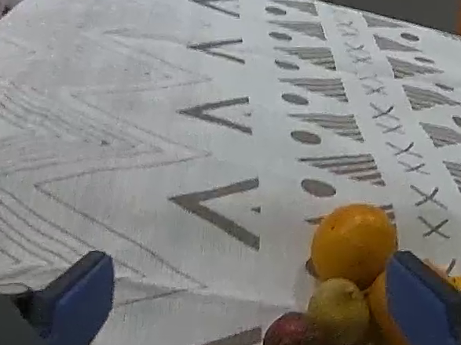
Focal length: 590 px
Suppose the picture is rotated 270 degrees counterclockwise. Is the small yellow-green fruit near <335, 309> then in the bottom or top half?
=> Bottom
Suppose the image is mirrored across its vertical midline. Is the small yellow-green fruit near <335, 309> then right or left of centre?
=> Left
